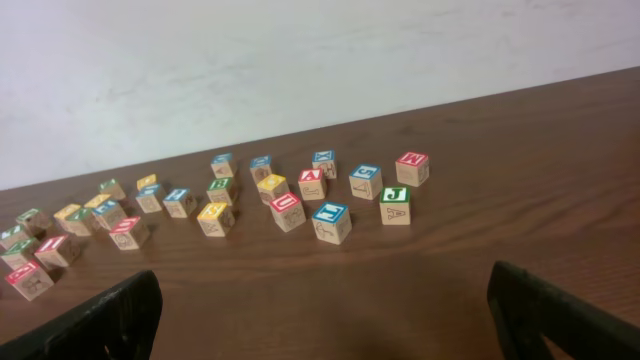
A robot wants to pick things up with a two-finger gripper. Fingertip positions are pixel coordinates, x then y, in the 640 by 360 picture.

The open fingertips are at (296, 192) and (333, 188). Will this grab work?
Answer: Yes

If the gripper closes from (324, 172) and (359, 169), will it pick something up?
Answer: No

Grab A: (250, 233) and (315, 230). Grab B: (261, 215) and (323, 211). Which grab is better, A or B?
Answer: B

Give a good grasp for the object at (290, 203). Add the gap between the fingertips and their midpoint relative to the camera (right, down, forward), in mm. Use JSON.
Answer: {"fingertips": [[270, 228], [308, 207]], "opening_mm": 53, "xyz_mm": [-32, 48, 393]}

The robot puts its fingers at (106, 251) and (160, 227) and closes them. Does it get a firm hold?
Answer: Yes

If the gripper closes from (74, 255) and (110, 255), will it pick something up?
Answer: No

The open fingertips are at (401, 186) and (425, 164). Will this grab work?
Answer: Yes

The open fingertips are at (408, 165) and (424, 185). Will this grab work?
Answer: Yes

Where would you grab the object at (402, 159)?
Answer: [[395, 173], [429, 180]]

